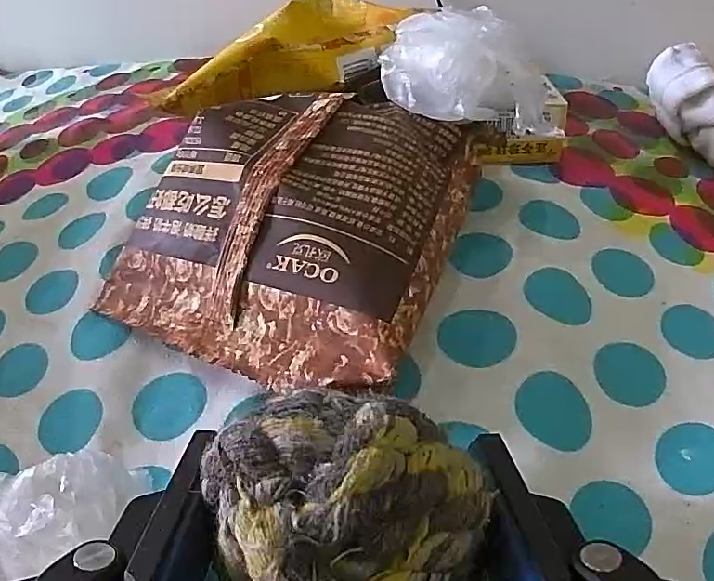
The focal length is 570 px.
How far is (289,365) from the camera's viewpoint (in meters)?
0.145

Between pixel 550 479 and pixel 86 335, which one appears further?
pixel 86 335

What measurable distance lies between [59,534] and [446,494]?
7.9 cm

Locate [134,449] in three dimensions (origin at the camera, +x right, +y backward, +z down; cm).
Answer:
(-6.4, -15.2, 4.6)

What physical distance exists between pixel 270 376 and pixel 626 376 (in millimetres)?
105

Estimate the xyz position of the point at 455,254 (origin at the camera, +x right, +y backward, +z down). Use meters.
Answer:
(0.035, -0.201, -0.013)

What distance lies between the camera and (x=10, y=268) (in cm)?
21.4

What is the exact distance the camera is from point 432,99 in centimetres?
17.4

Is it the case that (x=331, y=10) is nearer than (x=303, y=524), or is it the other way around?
(x=303, y=524)

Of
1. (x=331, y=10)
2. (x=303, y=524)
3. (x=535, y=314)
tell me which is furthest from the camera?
(x=331, y=10)

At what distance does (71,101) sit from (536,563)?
1.222 ft

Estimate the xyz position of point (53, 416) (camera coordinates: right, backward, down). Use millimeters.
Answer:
(-97, -161, 40)

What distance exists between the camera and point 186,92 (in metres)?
0.209

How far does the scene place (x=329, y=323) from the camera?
14.4 centimetres

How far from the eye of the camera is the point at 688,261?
19.3 cm

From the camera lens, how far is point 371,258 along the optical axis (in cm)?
14.9

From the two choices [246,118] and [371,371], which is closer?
[371,371]

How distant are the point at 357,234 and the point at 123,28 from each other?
0.313m

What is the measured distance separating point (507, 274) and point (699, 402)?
3.09 inches

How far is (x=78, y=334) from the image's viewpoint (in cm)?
18.5

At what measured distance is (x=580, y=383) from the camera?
0.159 metres

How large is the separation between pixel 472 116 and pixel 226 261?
8.8cm

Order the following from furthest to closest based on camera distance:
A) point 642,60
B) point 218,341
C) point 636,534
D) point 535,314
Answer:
point 642,60, point 535,314, point 218,341, point 636,534
